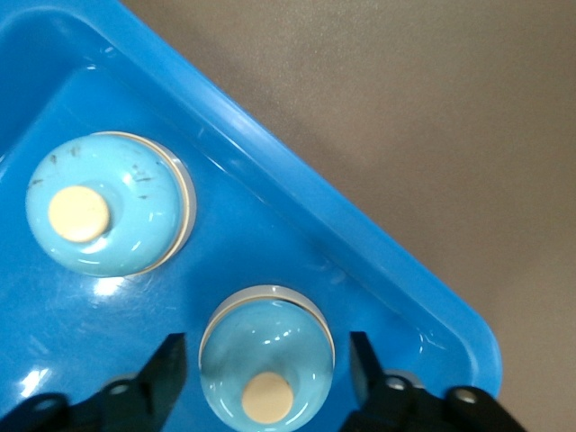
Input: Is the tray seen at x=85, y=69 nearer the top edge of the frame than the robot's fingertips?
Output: Yes.
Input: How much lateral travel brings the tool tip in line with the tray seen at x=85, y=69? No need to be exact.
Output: It comes to 8 cm left.
